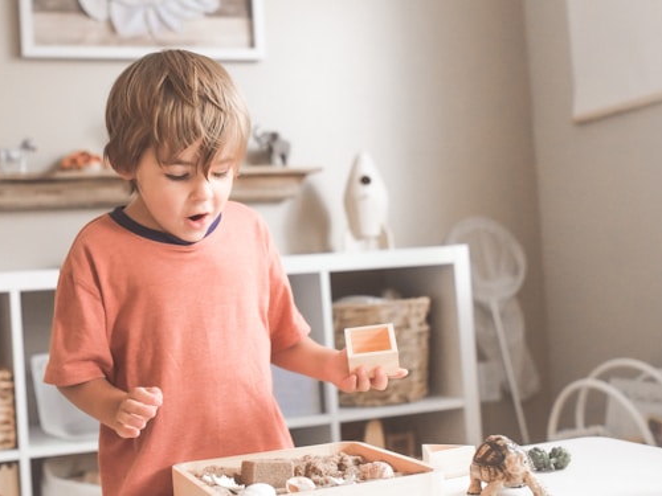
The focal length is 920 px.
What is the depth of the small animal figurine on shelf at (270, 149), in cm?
250.8
